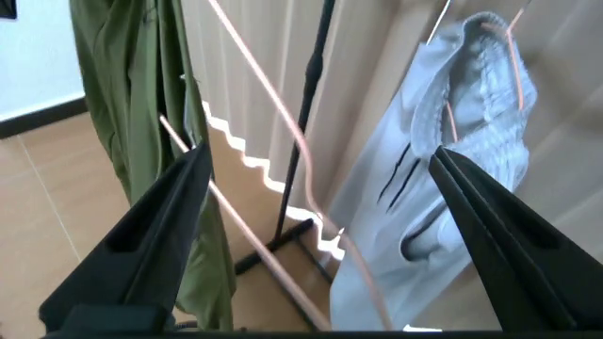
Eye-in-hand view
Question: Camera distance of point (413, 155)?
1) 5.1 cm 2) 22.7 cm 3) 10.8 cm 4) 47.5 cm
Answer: 4

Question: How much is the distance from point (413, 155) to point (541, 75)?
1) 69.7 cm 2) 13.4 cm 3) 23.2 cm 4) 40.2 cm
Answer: 3

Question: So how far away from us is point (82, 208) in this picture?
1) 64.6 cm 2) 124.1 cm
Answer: 2

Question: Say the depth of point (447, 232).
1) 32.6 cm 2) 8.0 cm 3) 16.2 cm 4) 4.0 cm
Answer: 1

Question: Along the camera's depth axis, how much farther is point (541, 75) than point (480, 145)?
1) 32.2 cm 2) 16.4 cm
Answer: 2

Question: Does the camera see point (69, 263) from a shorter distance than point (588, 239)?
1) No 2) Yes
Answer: 1

